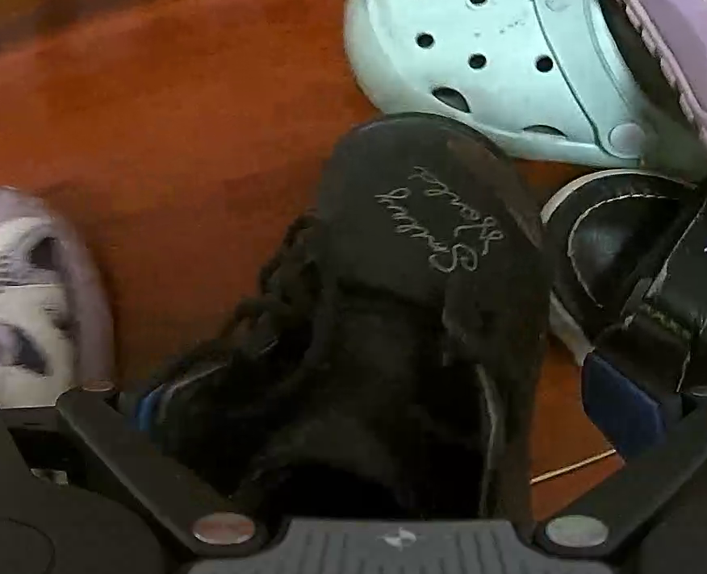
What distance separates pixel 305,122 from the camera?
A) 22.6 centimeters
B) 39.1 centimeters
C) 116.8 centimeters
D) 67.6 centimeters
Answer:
A)
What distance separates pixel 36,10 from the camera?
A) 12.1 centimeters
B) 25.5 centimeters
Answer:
B)
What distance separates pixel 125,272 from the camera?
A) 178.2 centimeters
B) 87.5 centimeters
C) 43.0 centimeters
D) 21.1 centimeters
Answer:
D)
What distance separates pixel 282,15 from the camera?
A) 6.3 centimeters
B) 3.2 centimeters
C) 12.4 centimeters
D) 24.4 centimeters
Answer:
D)
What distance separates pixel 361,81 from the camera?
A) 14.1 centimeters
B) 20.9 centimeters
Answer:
B)
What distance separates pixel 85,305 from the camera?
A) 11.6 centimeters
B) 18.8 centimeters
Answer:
B)
